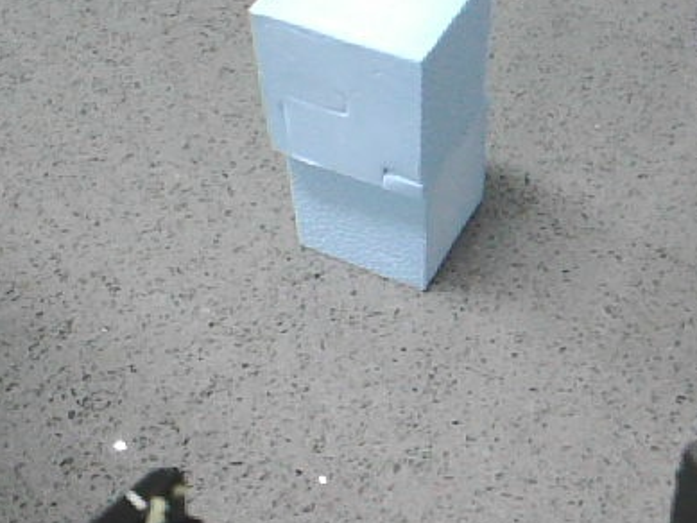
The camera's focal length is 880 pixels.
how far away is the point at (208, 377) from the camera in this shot 34 centimetres.
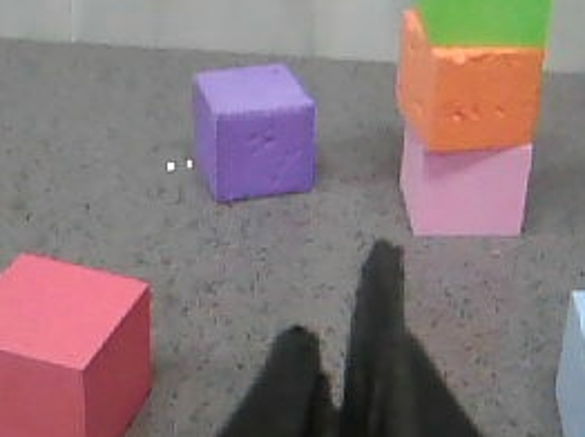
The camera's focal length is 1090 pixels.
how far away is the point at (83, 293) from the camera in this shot 47 centimetres.
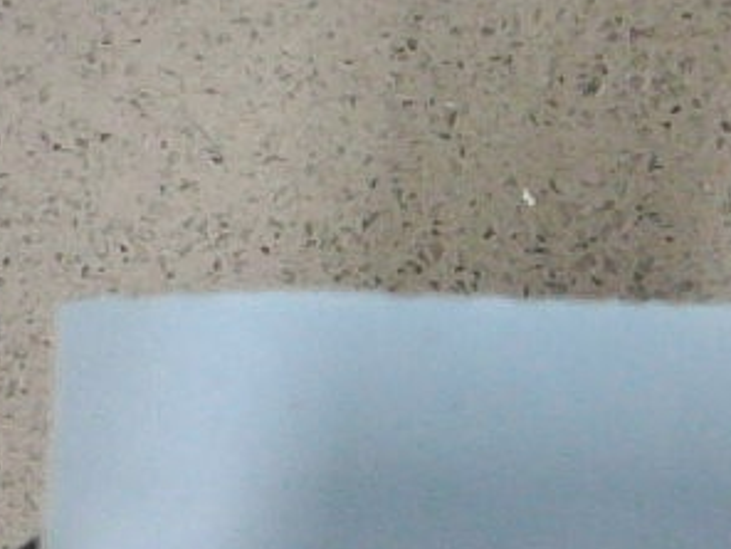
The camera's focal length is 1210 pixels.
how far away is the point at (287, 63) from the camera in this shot 26 centimetres.
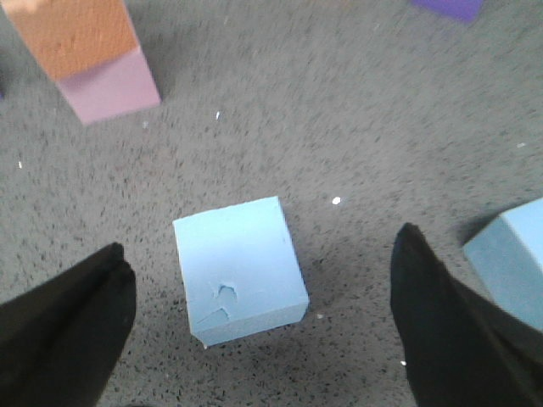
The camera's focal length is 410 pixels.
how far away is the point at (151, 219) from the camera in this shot 29 centimetres.
